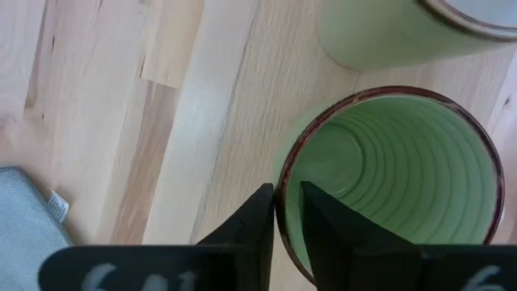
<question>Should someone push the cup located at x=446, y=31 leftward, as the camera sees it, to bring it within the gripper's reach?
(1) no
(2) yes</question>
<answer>2</answer>
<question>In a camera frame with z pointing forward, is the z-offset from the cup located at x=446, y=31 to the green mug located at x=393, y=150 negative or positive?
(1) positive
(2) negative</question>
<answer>1</answer>
